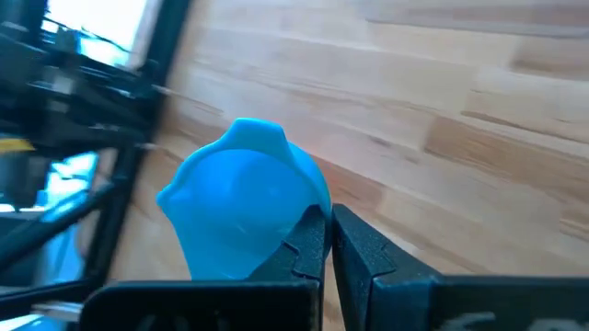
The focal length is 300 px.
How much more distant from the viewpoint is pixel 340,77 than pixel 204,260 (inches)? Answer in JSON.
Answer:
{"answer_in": 9.2}
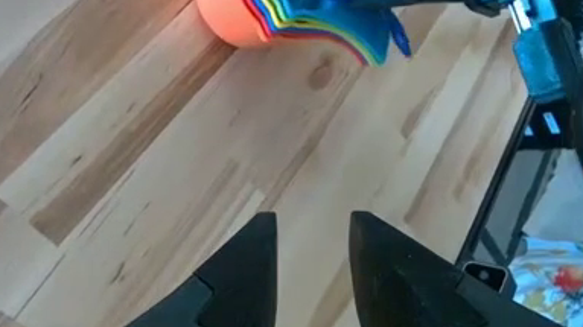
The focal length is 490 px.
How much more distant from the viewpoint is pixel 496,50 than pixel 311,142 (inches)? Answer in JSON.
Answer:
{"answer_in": 7.8}
